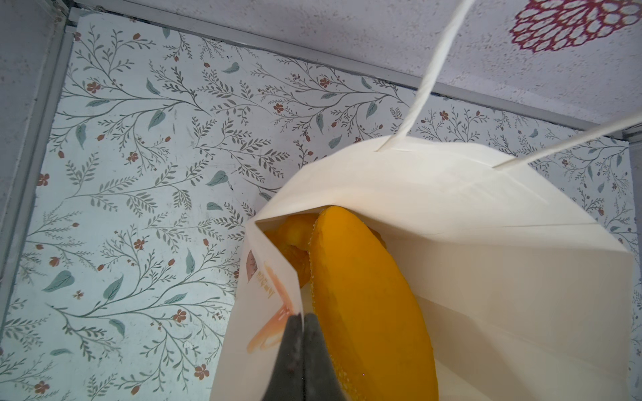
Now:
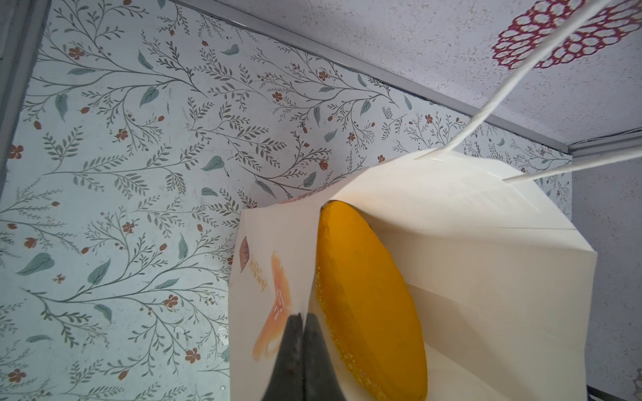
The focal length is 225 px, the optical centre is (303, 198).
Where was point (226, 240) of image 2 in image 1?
[231, 253]
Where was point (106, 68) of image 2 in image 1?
[119, 98]
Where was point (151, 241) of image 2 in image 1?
[160, 256]
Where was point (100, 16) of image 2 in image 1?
[113, 52]
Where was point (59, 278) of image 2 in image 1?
[78, 294]
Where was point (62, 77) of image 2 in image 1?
[81, 110]
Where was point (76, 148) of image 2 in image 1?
[93, 173]
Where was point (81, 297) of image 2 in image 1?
[98, 312]
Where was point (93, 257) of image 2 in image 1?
[107, 274]
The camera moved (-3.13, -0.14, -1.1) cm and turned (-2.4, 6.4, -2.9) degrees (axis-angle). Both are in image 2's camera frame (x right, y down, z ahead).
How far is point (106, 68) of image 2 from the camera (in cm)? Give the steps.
In image 1: (119, 98)
Lens distortion: small, but non-square pixels can throw off triangulation
Estimated depth ≈ 29.5 cm
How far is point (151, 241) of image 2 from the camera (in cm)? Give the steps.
In image 1: (160, 256)
Lens distortion: small
Corrected for the turn = (160, 256) rotated by (2.4, -6.4, 2.9) degrees = (121, 242)
Disparity in x = 121 - 151 = -30 px
Pixels from centre = 121 - 303 = -182 px
Depth = (focal length * move right - pixels from centre * move ahead) / disparity = (225 * (-3.13) - (-182) * (-1.1)) / (-30) = (-704.25 - 200.2) / (-30) = -904.45 / (-30) = 30.1 cm
